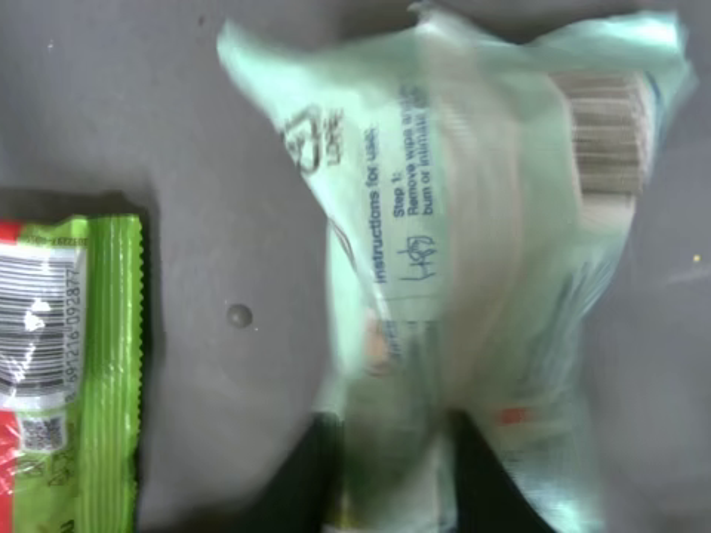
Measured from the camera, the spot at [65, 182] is 0.125 m away.
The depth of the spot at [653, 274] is 0.112 m.
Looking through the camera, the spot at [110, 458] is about 0.134 m away.
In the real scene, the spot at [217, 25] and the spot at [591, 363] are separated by 0.121 m, point to point.
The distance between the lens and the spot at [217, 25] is 0.110 m.
